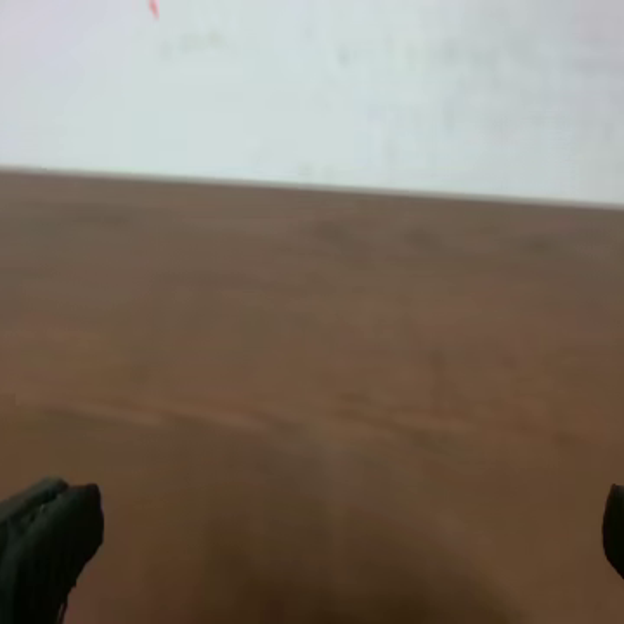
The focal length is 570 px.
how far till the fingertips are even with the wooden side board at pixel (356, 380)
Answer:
0.235 meters
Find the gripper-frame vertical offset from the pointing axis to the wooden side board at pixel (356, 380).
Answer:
down 0.126 meters
